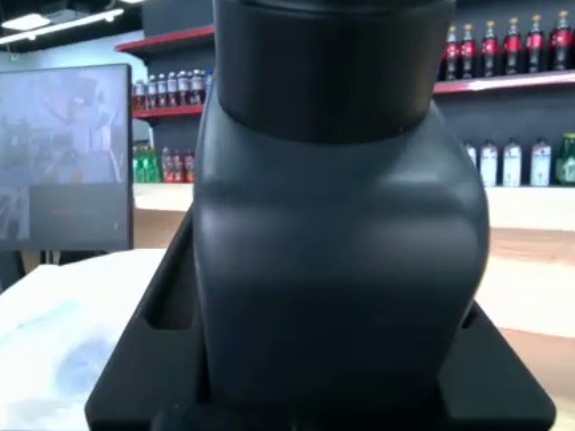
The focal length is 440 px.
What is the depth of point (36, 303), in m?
0.411
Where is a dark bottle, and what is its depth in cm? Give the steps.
Location: (535, 44)
Edge pixels: (535, 15), (535, 72)
Apparent size = 72 - 15 = 57 px
True size ≈ 19.9 cm
Distance from the camera = focal length · true size / apparent size = 440 · 19.9 / 57 = 153.6 cm
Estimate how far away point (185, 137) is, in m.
2.350
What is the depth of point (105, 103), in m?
0.641
